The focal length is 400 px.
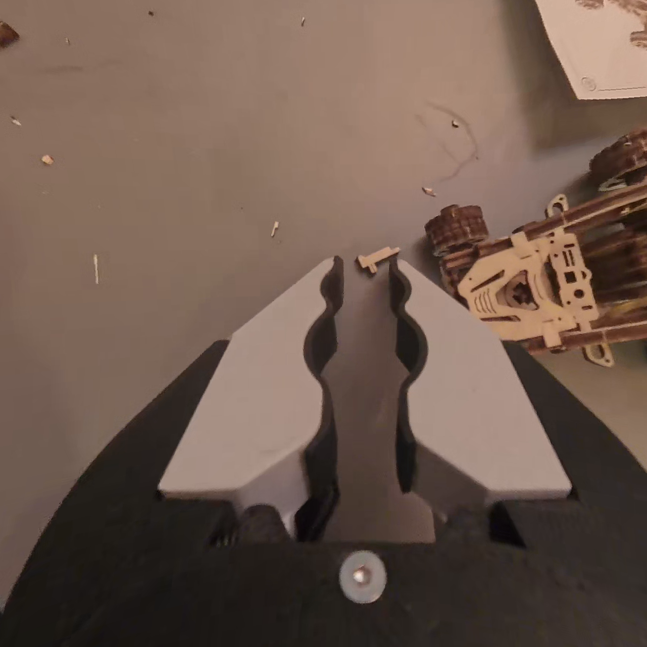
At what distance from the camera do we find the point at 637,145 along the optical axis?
0.408 feet

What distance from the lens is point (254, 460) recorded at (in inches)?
2.77

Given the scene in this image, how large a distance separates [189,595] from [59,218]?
152 mm

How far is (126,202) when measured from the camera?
159 mm

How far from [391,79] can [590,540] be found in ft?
0.558

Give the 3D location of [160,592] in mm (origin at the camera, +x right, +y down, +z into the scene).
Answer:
(-19, 32, 52)

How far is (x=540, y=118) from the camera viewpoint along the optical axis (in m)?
0.156

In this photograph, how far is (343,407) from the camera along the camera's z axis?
0.151 m

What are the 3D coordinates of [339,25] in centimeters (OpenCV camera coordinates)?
(0.8, -12.7, 16.1)

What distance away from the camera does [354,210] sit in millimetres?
156

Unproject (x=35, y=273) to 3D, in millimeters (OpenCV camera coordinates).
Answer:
(-102, -19, 158)

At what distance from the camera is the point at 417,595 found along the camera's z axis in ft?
0.160

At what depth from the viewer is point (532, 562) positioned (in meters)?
0.050

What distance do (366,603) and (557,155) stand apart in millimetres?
176

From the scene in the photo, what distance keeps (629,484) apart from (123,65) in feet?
0.681

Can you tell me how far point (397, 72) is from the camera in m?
0.159

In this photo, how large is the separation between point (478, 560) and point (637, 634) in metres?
0.018
